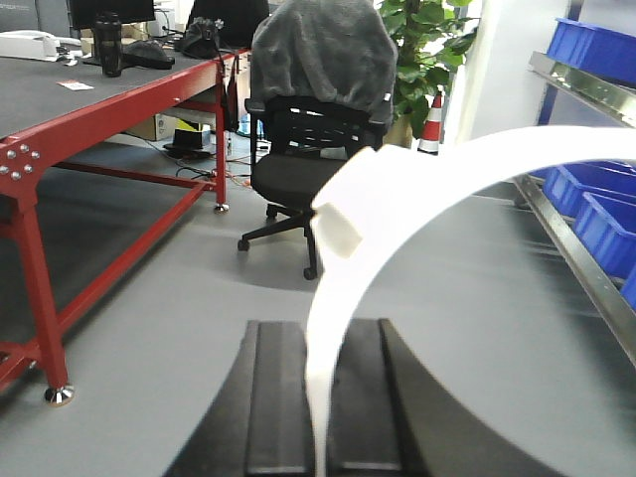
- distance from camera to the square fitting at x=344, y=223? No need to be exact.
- 0.1 meters
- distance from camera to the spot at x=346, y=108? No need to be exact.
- 2.2 meters
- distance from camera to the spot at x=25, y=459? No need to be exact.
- 1.2 meters
